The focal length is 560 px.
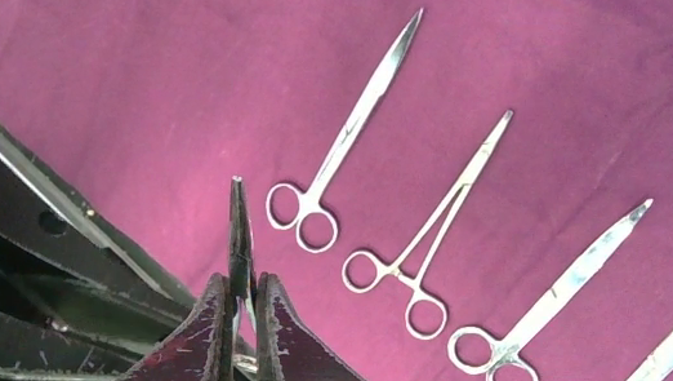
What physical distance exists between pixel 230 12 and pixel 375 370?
0.247m

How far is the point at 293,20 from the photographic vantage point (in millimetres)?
339

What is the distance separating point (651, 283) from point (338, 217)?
0.166m

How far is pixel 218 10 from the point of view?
1.176 feet

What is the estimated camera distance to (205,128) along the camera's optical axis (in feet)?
1.247

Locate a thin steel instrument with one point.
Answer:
(237, 222)

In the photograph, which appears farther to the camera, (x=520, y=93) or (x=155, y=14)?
(x=155, y=14)

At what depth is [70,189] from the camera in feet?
1.497

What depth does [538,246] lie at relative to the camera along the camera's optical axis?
306mm

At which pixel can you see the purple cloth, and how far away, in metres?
[145, 36], 0.387 metres

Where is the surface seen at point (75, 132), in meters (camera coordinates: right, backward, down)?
(-0.214, -0.435, -0.048)

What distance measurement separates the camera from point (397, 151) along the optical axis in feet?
1.075

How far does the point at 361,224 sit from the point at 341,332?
76 mm

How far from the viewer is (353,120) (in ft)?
1.096

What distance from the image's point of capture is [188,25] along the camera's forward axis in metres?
0.370

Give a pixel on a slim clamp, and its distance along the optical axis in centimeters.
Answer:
(480, 158), 30.8 centimeters

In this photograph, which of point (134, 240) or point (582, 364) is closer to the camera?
point (582, 364)

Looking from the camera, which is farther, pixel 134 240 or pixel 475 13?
pixel 134 240

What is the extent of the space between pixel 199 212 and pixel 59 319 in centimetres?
24.2

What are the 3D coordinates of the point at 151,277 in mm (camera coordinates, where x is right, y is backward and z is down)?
(-151, -437, 70)
